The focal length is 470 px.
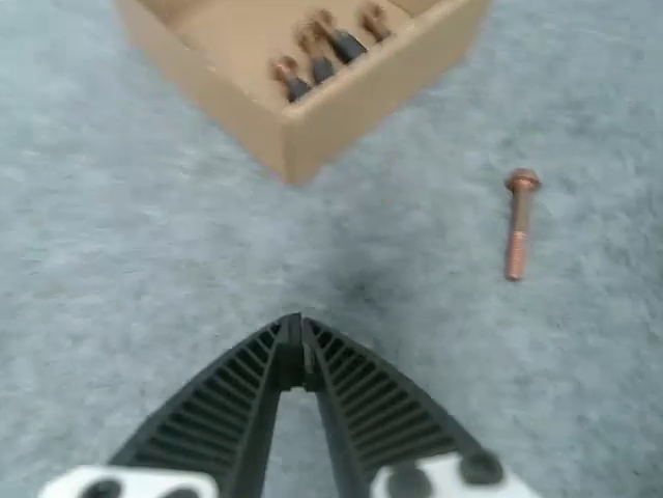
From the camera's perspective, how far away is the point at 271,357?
0.365 feet

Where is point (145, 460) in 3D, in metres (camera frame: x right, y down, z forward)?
(-0.031, 0.035, 0.078)

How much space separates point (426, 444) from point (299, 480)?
6.78 inches

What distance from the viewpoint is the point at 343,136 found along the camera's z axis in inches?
11.92

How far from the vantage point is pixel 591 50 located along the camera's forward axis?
377 millimetres

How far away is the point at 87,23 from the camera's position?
363 mm

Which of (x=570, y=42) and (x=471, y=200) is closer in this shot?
(x=471, y=200)

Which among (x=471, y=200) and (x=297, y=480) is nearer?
(x=297, y=480)

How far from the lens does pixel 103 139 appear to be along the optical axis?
12.34 inches

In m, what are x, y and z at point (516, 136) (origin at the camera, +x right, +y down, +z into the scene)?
(0.132, -0.080, 0.333)

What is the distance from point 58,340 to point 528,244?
0.919 ft

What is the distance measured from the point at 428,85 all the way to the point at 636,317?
0.684ft

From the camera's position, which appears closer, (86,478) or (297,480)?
(86,478)

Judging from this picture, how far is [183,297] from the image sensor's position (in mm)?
268

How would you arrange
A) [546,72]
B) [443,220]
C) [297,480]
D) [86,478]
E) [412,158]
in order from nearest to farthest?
[86,478] < [297,480] < [443,220] < [412,158] < [546,72]

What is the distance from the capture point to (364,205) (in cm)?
30.1

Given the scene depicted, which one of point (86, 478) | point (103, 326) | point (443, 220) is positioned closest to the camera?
point (86, 478)

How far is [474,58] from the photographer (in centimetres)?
36.6

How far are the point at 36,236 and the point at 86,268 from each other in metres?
0.039

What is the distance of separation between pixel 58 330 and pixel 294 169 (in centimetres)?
16.0

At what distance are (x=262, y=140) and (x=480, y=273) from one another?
0.509 feet

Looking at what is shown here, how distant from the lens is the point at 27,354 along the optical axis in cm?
24.9

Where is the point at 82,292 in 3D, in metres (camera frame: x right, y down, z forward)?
(-0.140, 0.024, 0.266)
